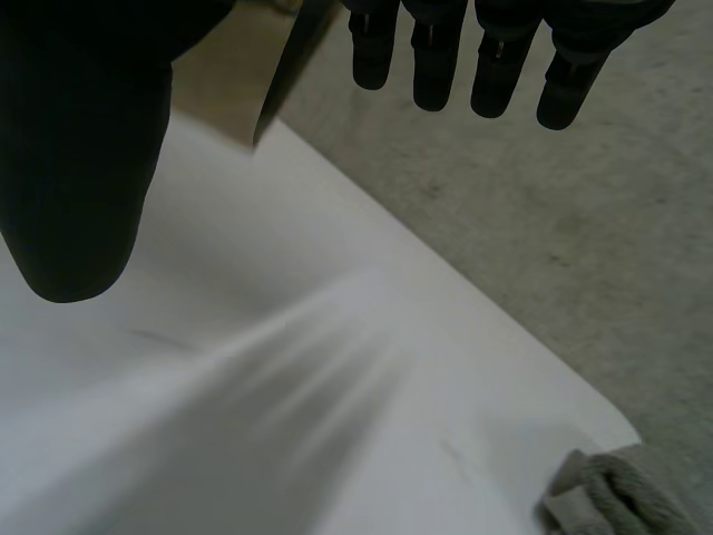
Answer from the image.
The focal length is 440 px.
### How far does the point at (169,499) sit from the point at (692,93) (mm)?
674 mm

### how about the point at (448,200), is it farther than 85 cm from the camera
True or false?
false

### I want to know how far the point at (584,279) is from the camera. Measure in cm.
61.6 cm

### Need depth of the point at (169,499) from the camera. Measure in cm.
18.6 cm

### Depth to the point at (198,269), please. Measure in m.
0.315 m

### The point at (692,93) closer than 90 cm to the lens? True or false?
true

